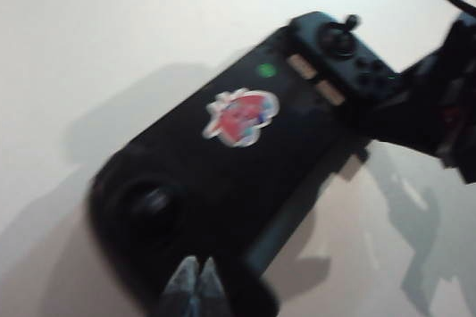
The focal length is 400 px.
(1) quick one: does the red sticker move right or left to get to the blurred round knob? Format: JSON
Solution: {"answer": "left"}
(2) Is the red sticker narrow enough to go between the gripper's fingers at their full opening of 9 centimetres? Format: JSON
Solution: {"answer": true}
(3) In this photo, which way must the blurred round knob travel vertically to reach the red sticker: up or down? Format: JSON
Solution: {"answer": "up"}
